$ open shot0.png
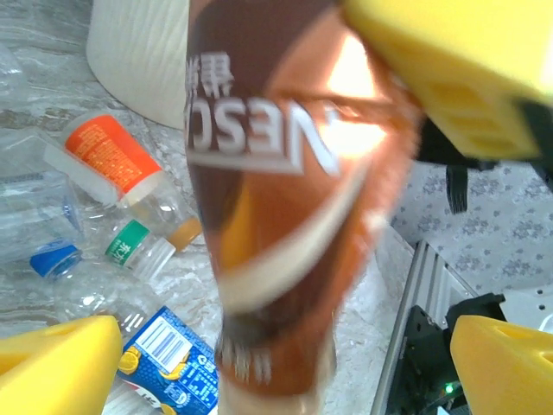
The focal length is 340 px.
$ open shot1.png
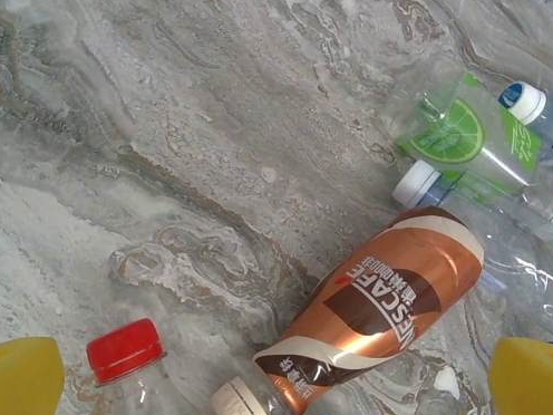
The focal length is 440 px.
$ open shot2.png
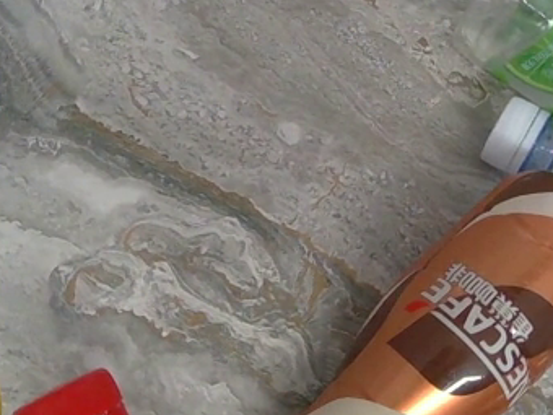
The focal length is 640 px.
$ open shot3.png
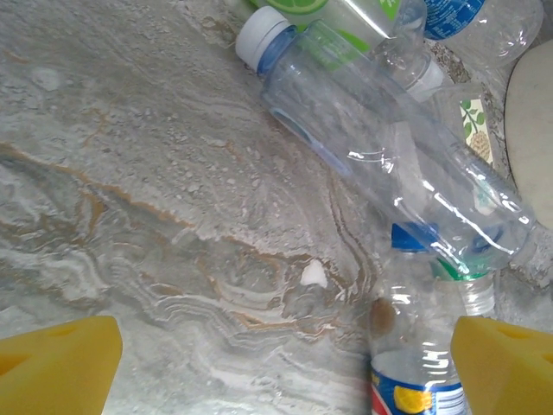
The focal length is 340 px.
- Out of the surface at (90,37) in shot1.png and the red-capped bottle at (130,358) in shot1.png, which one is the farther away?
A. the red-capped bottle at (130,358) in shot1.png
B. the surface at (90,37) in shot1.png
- B
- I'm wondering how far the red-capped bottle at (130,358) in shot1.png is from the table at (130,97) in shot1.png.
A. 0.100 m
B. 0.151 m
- B
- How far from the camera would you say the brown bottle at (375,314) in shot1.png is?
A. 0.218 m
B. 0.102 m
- A
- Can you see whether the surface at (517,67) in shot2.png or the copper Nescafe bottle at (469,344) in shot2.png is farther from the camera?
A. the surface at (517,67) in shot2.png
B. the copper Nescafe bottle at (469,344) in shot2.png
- A
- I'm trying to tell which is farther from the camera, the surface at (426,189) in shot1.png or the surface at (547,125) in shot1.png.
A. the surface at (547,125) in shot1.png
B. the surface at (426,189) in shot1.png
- A
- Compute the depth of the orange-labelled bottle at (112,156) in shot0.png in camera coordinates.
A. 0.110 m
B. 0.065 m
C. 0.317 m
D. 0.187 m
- C
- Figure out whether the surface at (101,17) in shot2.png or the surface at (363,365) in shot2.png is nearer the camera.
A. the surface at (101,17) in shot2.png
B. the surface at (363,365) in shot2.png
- B
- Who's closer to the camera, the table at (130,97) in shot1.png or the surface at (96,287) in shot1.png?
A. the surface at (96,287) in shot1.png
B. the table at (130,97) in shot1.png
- A
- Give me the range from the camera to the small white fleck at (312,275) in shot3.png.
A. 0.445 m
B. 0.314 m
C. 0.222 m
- C
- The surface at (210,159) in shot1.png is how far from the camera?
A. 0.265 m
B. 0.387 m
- A
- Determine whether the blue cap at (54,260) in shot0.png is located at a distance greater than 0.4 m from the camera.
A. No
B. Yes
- A
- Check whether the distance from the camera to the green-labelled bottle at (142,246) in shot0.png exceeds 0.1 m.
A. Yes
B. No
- A
